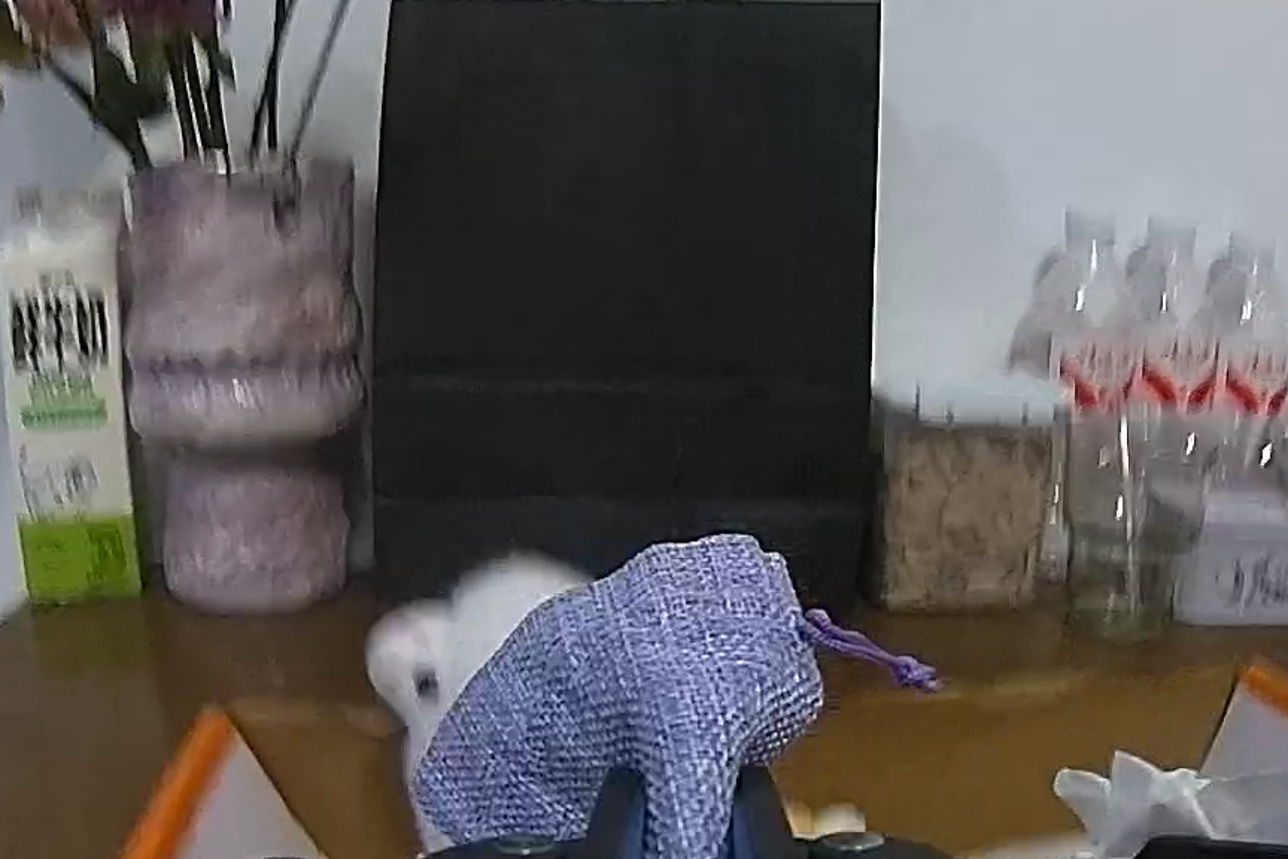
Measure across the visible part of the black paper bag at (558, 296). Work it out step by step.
Real span: about 25.3 cm
Edges: (373, 292), (873, 305)
Span in pixels = sqrt((873 - 373)^2 + (305 - 292)^2) = 500 px
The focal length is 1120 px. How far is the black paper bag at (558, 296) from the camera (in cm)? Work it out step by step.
Distance from the camera = focal length * real span / span in pixels = 1120 * 25.3 / 500 = 56.7 cm
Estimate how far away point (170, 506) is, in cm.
57.6
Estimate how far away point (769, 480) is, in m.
0.574
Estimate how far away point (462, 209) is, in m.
0.536
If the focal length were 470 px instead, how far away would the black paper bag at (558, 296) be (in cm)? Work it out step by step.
Distance from the camera = focal length * real span / span in pixels = 470 * 25.3 / 500 = 23.8 cm
